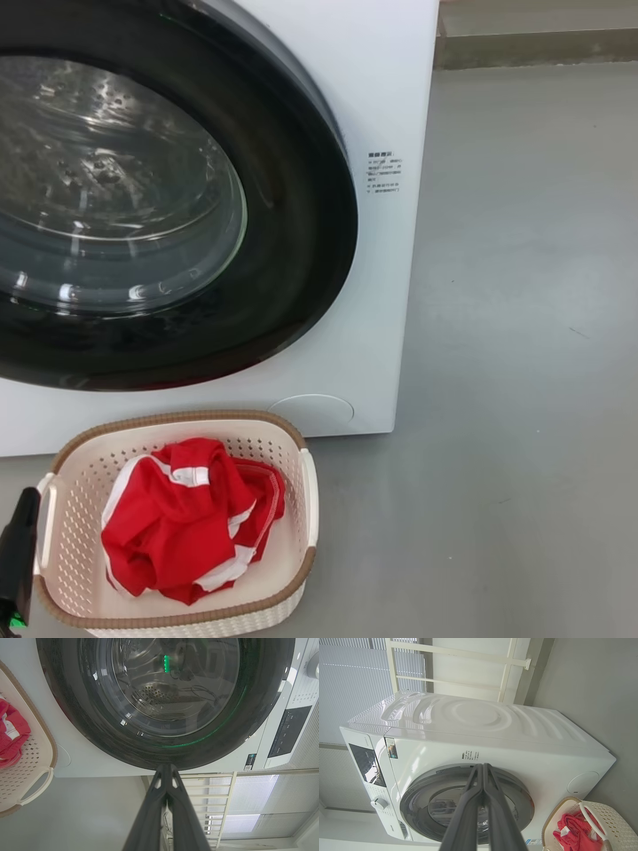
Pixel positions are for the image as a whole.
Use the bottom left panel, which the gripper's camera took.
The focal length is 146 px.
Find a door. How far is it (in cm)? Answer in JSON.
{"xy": [165, 737], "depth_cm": 37.8}
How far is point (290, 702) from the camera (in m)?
0.335
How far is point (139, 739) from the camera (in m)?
0.372
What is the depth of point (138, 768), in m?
0.456
